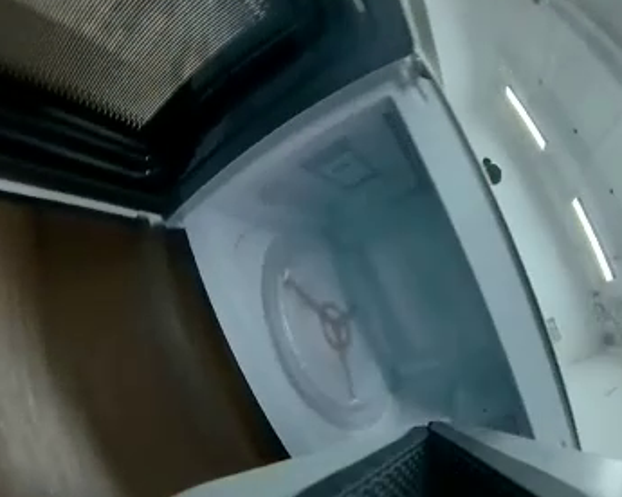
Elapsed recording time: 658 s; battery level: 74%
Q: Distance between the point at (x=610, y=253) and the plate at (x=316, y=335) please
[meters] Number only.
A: 4.8
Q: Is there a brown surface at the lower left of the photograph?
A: Yes, there is.
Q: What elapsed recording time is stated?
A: 658 s
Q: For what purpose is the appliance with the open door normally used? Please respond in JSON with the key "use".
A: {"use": "heating or cooking food"}
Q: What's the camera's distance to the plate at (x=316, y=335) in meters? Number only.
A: 0.3
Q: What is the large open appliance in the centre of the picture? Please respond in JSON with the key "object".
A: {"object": "microwave oven"}
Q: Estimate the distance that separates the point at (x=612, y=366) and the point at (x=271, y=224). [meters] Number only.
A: 4.8
